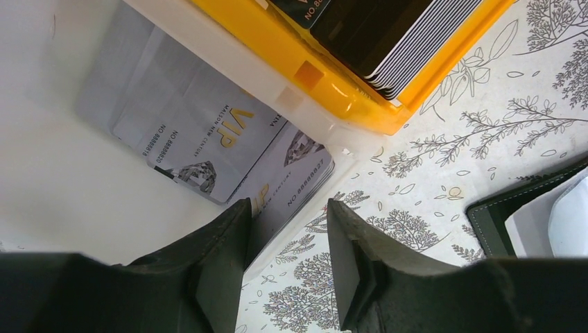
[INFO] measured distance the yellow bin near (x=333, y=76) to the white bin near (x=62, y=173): 20 cm
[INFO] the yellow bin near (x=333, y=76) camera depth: 9 cm
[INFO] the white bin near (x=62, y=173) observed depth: 20 cm
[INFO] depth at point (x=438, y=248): 22 cm
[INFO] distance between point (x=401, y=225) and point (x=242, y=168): 12 cm
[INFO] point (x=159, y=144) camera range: 18 cm
